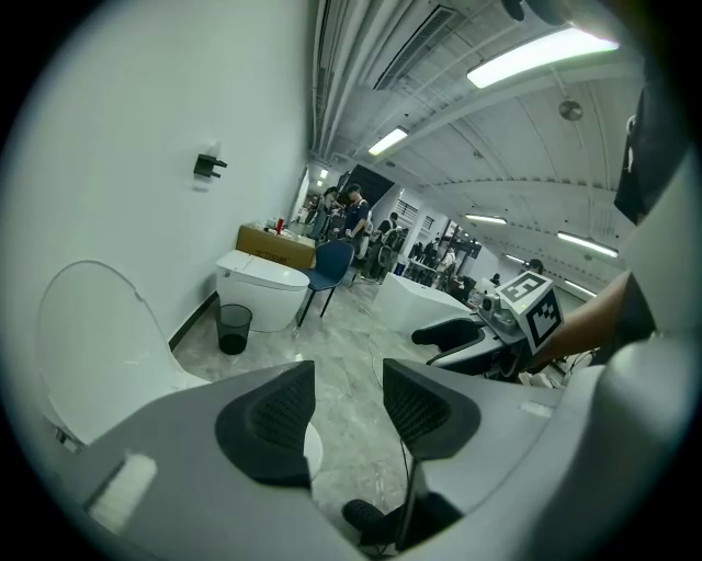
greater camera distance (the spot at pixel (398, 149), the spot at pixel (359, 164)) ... the spot at pixel (359, 164)
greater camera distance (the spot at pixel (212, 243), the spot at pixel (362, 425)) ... the spot at pixel (212, 243)
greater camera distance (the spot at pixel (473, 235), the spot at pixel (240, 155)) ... the spot at pixel (473, 235)
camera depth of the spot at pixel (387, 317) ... 2.20m
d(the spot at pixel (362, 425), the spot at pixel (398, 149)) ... 3.80m
